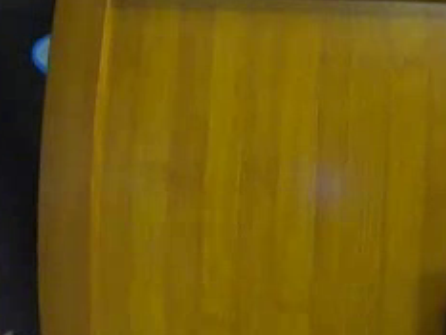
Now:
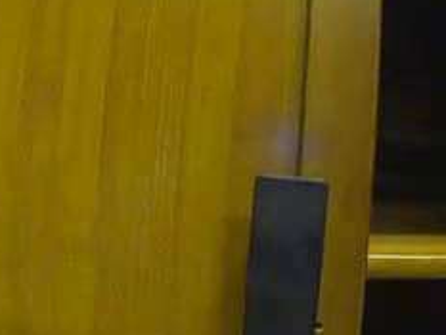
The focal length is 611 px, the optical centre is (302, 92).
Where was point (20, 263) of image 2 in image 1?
[241, 323]
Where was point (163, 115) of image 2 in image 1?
[368, 193]
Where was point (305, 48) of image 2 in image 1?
out of view
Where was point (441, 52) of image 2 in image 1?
out of view
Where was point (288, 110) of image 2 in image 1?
out of view
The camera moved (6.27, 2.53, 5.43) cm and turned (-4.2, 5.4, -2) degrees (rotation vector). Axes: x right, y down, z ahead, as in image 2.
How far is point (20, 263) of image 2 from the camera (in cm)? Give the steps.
Match in image 1: (241, 323)
Lens distortion: too large to triangulate
Estimated depth ≈ 24.4 cm
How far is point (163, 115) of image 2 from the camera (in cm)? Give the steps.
Match in image 1: (368, 193)
Lens distortion: too large to triangulate
Estimated depth ≈ 25.7 cm
